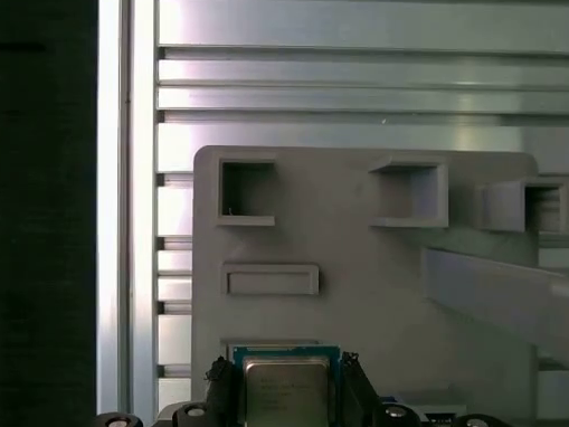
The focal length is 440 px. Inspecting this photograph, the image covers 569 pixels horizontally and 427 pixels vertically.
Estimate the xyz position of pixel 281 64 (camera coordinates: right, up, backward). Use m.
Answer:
(-0.002, 0.095, -0.279)

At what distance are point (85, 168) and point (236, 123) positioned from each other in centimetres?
93.8

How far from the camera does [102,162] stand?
268mm

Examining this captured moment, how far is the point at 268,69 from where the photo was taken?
278 millimetres

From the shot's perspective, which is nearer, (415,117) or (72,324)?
(415,117)

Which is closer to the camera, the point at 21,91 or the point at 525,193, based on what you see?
the point at 525,193

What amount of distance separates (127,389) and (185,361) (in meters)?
0.042

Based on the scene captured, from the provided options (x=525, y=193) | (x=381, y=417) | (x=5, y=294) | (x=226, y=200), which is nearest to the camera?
(x=381, y=417)

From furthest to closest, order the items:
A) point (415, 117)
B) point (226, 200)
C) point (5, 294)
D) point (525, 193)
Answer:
point (5, 294)
point (415, 117)
point (525, 193)
point (226, 200)

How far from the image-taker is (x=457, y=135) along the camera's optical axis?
0.948 feet

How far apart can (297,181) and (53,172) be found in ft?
3.286

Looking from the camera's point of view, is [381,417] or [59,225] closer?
[381,417]

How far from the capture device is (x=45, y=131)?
3.532ft

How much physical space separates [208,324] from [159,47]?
0.576ft

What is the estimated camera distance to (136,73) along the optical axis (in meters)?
0.270

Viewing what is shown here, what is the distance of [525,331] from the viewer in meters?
0.178

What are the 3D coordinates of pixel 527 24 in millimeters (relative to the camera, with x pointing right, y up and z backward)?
(159, 125, -294)

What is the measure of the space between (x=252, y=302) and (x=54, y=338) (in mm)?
1011

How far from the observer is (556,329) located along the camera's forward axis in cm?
15.4

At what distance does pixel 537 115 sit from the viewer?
0.295 metres

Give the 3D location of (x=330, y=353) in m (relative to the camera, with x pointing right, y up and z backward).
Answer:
(0.015, -0.048, -0.152)

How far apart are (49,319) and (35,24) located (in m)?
0.749

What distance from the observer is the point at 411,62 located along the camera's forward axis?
28.8 centimetres
